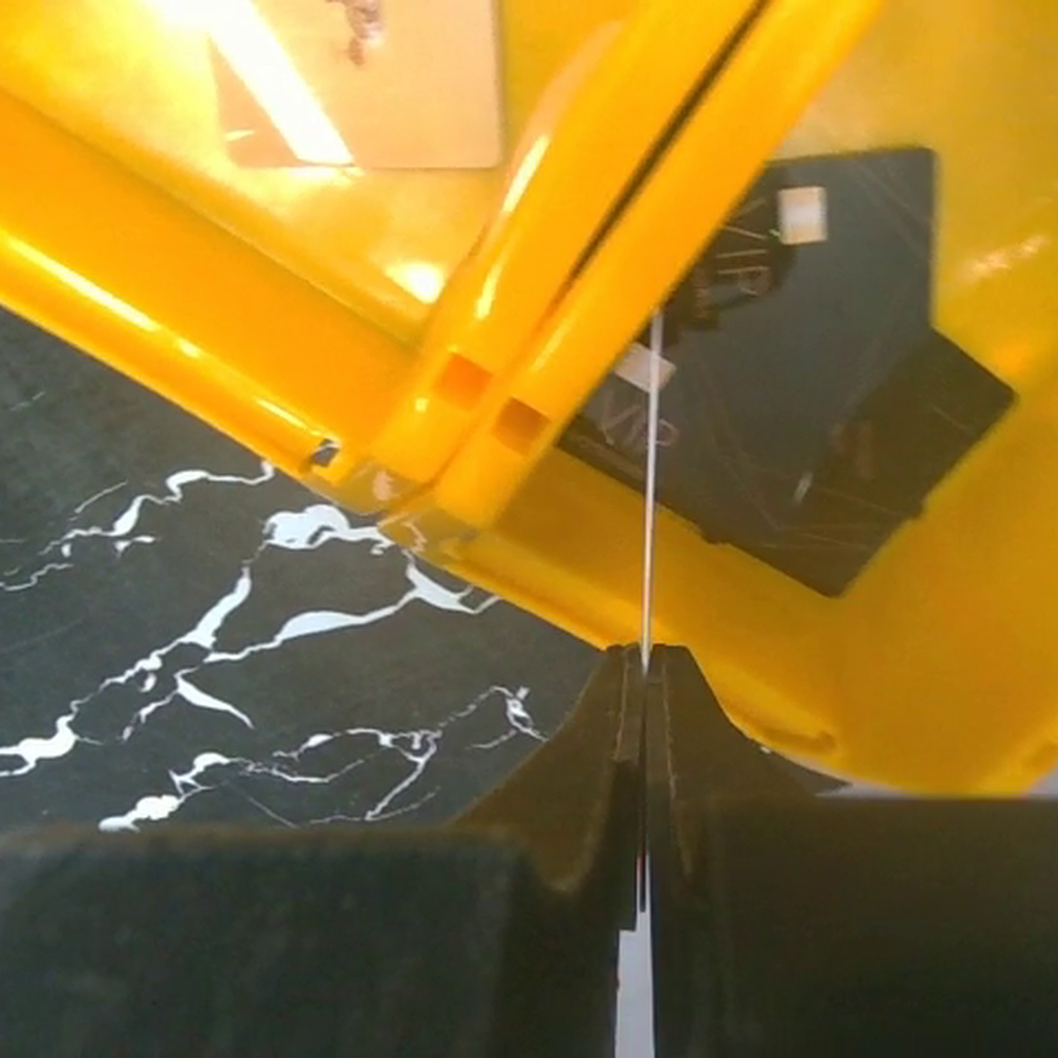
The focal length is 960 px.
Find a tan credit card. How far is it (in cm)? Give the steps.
Position in the image: (358, 78)
Opposite edges: (217, 84), (499, 84)
Size in pixels = 499 - 217 = 282 px
Actual size ≈ 5.3 cm
Depth = focal length * actual size / size in pixels = 960 * 5.3 / 282 = 18.0 cm
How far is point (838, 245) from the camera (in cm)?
19.7
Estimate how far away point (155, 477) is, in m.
0.225
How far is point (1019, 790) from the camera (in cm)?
18.0
